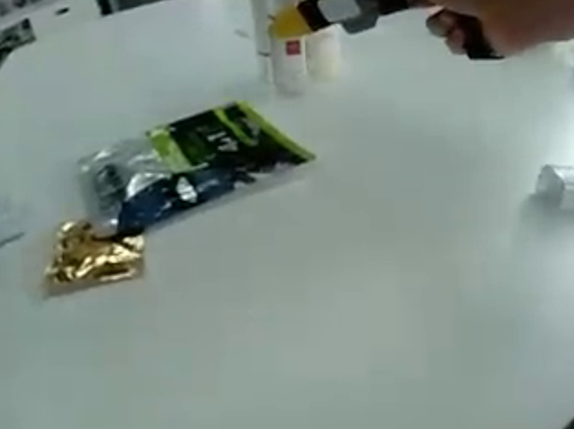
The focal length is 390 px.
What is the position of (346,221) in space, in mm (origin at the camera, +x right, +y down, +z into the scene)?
(36, 4, 235)

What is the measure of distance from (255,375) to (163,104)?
29.6cm

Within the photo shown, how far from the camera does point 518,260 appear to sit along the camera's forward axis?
0.715 feet

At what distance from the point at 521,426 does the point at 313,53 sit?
37.1cm

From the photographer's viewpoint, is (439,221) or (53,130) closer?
(439,221)

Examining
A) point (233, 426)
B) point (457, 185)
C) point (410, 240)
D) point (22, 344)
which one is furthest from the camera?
point (457, 185)

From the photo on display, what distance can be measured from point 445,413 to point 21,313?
0.759ft

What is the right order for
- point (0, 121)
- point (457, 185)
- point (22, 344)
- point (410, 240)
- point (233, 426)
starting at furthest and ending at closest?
point (0, 121), point (457, 185), point (410, 240), point (22, 344), point (233, 426)

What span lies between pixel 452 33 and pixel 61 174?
33.9 centimetres

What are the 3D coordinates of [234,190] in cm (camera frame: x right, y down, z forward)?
(-3.4, -1.6, 25.4)

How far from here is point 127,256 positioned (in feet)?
0.686

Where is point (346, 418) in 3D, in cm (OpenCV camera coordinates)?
(2.8, 8.3, 14.5)

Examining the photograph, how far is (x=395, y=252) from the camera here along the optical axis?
8.54 inches

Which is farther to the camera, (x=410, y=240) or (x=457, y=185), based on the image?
(x=457, y=185)

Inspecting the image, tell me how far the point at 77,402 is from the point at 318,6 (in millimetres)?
303

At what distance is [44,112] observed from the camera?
0.393 meters

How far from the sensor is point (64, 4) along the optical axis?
1748mm

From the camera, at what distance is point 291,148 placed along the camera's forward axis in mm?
287

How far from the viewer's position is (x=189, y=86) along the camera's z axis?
0.397 m

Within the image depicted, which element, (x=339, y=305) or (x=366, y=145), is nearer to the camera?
(x=339, y=305)

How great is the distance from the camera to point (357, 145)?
30.2 cm

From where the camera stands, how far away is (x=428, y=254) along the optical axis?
0.217 m

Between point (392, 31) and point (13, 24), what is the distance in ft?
7.321
